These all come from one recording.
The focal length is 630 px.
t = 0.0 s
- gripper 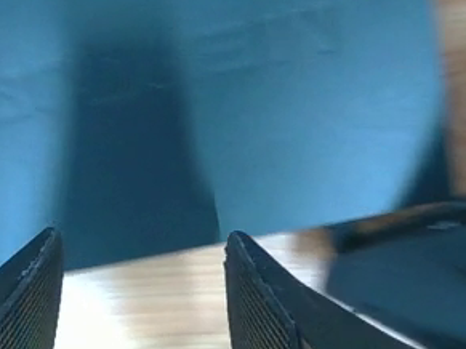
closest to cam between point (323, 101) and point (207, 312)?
point (323, 101)

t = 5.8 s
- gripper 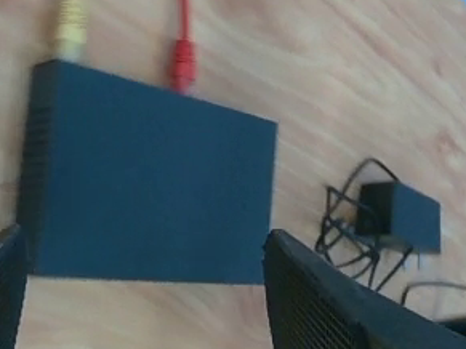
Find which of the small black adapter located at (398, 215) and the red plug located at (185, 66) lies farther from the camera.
the small black adapter

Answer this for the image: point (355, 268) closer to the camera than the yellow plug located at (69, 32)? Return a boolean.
false

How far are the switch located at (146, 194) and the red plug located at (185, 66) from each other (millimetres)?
~80 millimetres

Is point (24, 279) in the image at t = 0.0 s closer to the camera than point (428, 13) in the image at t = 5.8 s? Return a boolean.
true

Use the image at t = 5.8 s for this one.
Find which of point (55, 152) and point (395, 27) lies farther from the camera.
point (395, 27)

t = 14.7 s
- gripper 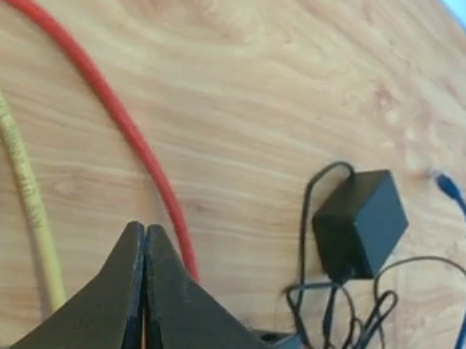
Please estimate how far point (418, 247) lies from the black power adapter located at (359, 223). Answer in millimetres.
~225 millimetres

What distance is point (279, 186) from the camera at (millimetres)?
~371 millimetres

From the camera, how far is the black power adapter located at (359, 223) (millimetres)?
~389 millimetres

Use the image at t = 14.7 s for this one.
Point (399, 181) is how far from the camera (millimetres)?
~557 millimetres

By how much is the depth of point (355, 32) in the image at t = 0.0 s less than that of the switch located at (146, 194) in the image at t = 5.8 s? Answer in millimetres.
155 millimetres

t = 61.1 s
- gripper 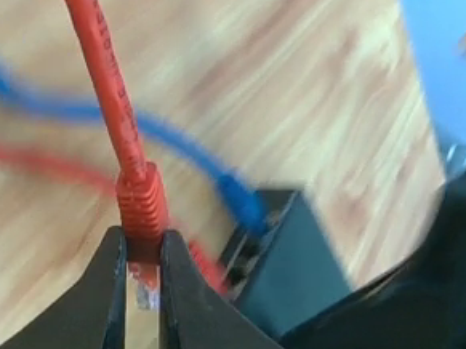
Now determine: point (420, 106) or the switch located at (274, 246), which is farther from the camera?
point (420, 106)

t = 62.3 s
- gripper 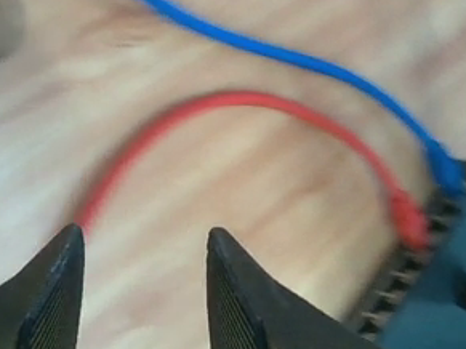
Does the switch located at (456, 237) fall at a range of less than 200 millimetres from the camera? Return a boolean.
false

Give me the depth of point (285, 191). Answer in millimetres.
~294 millimetres

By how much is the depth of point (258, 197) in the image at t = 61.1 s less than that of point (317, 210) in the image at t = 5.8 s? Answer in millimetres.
147 millimetres

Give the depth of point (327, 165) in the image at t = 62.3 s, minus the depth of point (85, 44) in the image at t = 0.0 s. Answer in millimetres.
164 millimetres

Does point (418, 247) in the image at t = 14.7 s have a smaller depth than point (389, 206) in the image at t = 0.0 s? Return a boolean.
false

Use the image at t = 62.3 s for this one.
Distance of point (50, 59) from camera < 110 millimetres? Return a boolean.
false

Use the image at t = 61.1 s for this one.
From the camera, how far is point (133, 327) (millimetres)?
~249 millimetres

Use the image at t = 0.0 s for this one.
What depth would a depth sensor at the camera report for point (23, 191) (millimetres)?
~155 millimetres

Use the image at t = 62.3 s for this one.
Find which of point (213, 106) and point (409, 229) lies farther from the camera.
point (409, 229)

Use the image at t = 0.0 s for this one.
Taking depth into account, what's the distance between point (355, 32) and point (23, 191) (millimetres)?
~91 millimetres

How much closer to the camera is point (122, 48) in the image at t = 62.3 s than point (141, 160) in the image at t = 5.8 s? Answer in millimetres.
79 millimetres

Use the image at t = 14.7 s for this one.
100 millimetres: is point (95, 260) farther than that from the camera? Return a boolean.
true

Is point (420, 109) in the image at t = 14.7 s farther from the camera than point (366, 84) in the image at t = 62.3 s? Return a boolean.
true

